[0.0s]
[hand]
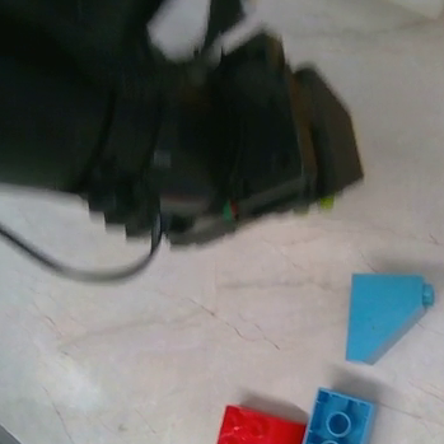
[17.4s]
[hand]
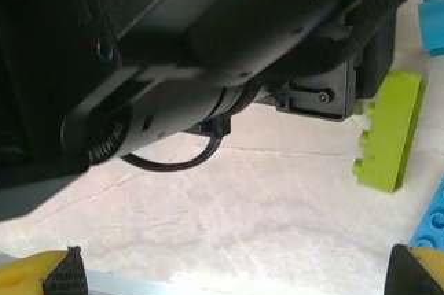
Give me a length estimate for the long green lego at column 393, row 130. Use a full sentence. Tip to tip, the long green lego at column 393, row 130 measures about 0.064 m.
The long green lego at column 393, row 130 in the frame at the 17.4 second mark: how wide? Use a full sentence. Width-wise, the long green lego at column 393, row 130 in the frame at the 17.4 second mark comes in at 0.026 m.
